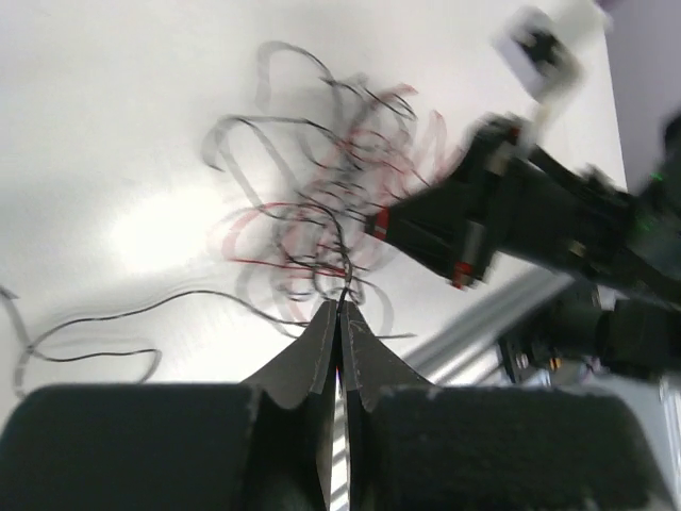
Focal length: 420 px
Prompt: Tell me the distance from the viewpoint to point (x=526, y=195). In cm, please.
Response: 24.3 cm

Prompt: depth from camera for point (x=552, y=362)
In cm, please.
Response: 49.2 cm

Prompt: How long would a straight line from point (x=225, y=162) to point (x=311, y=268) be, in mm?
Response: 104 mm

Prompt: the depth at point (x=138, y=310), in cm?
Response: 27.9 cm

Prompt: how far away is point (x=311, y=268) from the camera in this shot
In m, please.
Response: 0.339 m

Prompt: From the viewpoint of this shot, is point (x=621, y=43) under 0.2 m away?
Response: No

